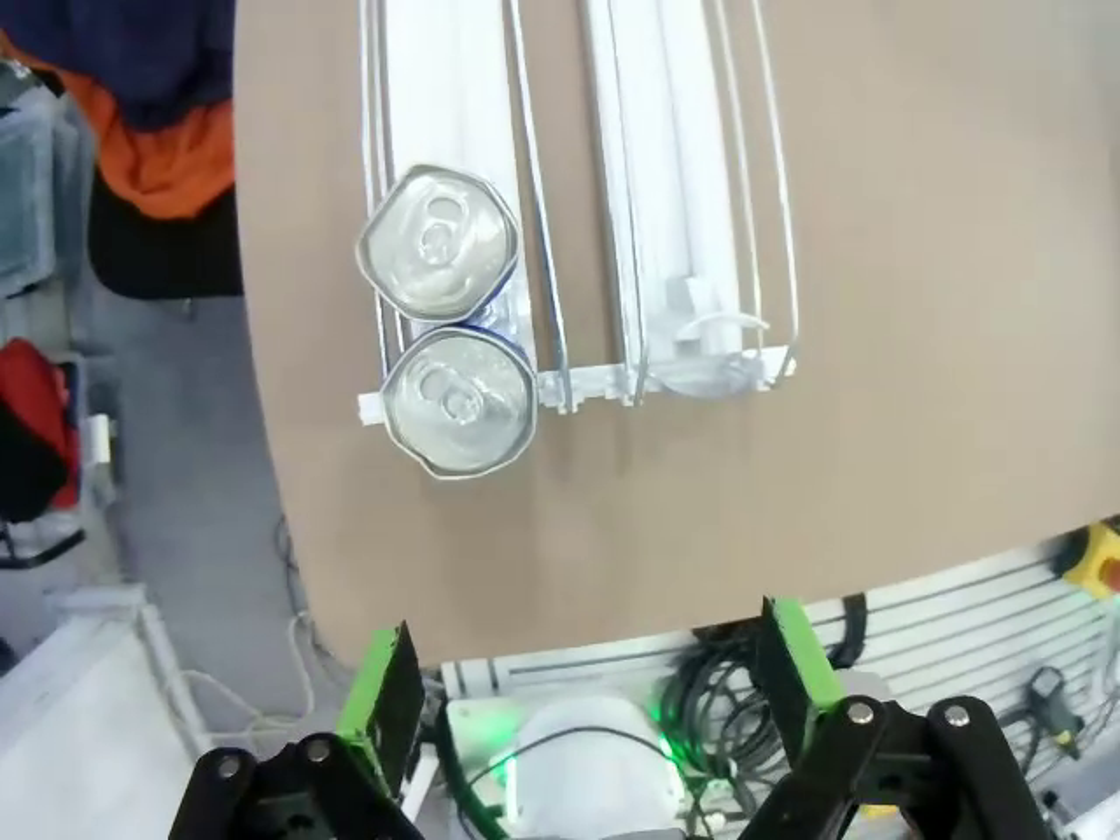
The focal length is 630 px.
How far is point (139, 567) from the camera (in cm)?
127.2
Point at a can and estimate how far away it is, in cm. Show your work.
Position in the image: (438, 245)
Opposite edges: (395, 306), (488, 183)
Apparent size = √((488 − 395)² + (306 − 183)²) = 154 px
Physical size ≈ 5.0 cm
Distance = focal length × physical size / apparent size = 630 × 5.0 / 154 = 20.5 cm
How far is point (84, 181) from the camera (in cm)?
104.8
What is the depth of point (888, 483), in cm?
38.5
